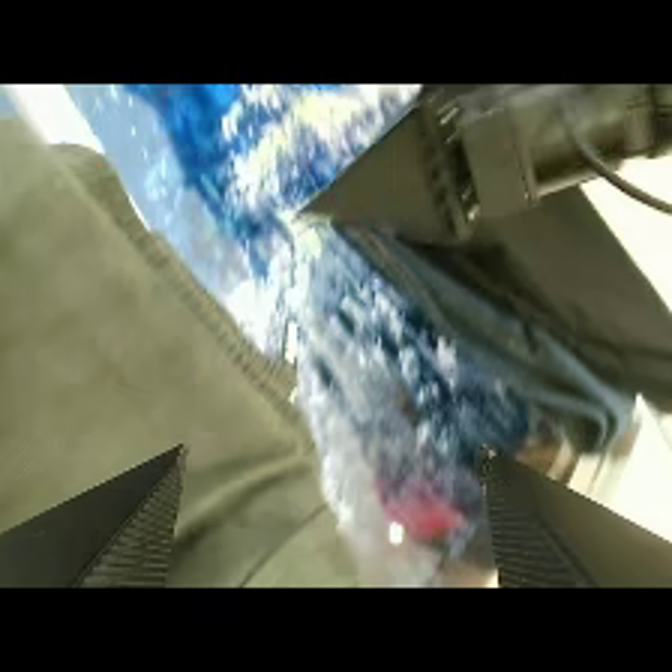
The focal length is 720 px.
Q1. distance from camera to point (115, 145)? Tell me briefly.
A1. The distance between the lens and point (115, 145) is 42.0 cm.

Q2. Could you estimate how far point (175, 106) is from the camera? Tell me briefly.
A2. Measured from the camera, point (175, 106) is 46.2 cm away.

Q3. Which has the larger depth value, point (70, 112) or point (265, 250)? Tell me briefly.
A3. Measured from the camera, the farther of point (70, 112) and point (265, 250) is point (265, 250).

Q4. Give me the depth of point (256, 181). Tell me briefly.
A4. The distance from the camera to point (256, 181) is 48.8 cm.

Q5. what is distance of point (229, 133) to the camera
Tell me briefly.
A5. Looking through the camera, point (229, 133) is about 48.7 cm away.

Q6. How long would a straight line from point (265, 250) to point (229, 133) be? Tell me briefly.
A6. As the crow flies, point (265, 250) to point (229, 133) is 8.6 cm.

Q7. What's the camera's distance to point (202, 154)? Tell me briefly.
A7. Point (202, 154) is at a depth of 46.5 cm.

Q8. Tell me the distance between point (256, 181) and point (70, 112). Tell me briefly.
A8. In the real scene, point (256, 181) and point (70, 112) are separated by 13.0 cm, point to point.

